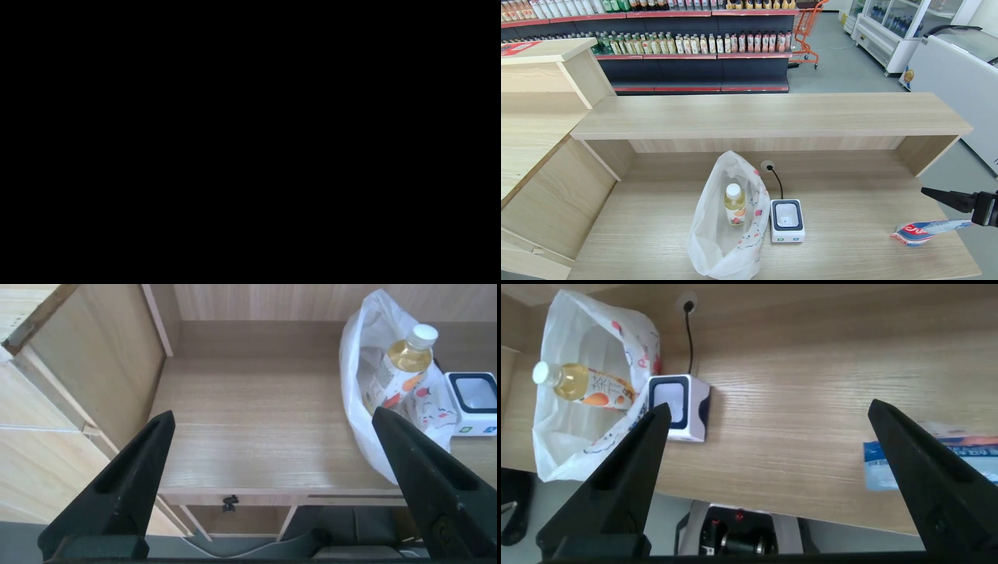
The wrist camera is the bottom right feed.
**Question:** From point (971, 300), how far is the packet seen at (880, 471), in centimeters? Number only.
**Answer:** 32.2

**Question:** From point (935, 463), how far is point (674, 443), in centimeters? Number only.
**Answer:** 46.3

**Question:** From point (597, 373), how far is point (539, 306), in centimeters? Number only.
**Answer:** 52.6

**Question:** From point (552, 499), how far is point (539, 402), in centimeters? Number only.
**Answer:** 146.5

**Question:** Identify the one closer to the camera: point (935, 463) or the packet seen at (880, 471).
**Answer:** point (935, 463)

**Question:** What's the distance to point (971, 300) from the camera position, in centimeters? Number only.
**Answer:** 35.9

